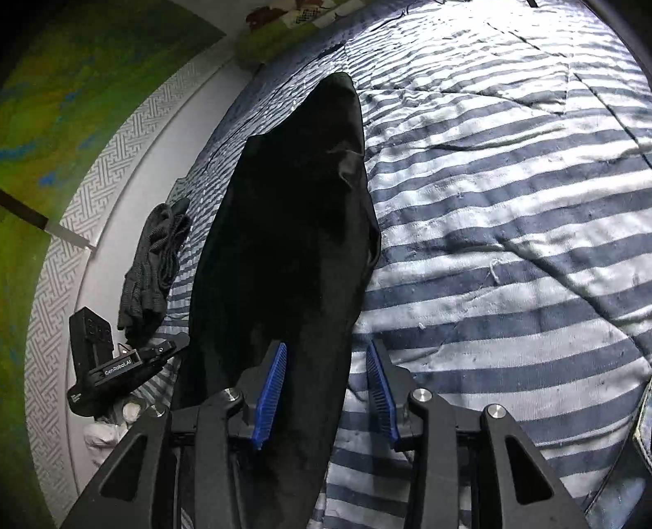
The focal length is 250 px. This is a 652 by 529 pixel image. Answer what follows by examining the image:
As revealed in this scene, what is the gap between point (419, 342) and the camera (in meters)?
0.105

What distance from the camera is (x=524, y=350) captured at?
7.3 centimetres

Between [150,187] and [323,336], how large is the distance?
0.886 meters

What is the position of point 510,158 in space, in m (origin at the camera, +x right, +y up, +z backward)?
(0.098, 0.059, -0.101)

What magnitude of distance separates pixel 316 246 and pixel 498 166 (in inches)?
4.63

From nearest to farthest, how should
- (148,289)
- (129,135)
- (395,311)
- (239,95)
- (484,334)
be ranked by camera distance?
(484,334), (395,311), (148,289), (129,135), (239,95)

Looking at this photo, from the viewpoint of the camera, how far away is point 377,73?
0.218 m

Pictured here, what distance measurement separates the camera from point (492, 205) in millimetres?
103

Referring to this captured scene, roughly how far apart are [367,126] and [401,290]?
145mm

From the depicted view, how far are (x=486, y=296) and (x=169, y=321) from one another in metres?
0.401

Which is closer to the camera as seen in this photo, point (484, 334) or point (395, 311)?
point (484, 334)

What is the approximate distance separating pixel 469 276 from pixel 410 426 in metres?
0.069

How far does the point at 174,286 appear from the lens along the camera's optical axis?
369mm

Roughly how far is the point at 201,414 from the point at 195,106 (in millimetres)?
1189

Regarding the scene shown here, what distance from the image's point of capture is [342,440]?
4.23 inches

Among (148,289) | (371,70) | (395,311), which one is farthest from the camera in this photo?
(148,289)

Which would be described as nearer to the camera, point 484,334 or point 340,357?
point 484,334

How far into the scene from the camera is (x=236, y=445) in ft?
0.201

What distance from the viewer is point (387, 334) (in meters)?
0.117

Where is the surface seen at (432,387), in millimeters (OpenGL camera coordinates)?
(46, -52, -93)

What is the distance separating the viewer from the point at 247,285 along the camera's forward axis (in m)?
0.196

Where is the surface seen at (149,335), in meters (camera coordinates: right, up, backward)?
(-0.331, -0.127, -0.379)

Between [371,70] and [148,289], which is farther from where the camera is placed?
[148,289]
